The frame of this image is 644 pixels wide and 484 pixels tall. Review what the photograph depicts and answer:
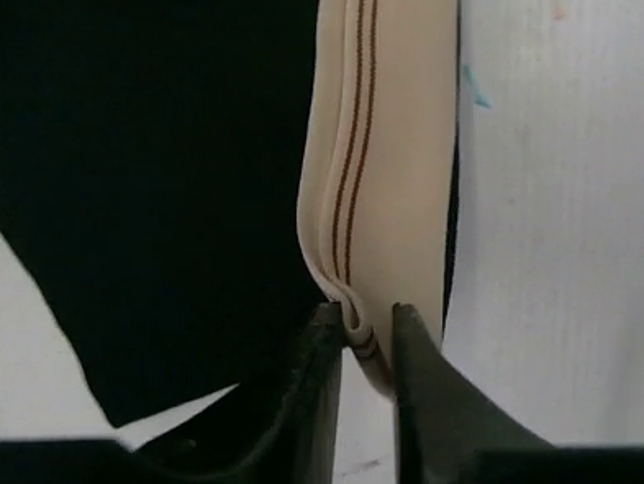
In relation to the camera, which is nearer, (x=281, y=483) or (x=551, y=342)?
(x=281, y=483)

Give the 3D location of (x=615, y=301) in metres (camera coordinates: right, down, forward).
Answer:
(0.103, 0.021, 0.216)

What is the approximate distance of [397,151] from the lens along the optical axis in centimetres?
17.2

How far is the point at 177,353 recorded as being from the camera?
0.240 meters

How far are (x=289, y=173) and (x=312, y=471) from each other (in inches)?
5.55

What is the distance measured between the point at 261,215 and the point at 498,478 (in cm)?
19.5

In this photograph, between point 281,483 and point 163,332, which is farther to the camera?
point 163,332

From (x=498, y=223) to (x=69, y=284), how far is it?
0.153 m

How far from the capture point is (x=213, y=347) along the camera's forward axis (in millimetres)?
238

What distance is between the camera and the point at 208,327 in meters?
0.236

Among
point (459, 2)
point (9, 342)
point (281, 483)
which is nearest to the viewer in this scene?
point (281, 483)

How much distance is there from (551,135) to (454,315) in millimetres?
71

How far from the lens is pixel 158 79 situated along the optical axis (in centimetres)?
21.9

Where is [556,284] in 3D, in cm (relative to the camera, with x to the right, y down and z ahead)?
(8.2, 1.5, 21.7)

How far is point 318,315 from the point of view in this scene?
136mm

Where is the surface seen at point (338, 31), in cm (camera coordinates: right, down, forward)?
(0.5, -5.8, 17.3)

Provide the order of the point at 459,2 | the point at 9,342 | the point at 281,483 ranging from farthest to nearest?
1. the point at 9,342
2. the point at 459,2
3. the point at 281,483

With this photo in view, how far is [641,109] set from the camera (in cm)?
20.1

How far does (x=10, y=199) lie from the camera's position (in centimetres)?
23.6

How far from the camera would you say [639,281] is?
0.699 feet

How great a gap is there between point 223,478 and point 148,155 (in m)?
0.191

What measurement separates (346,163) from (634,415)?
0.485ft

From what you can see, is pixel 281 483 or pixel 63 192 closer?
pixel 281 483
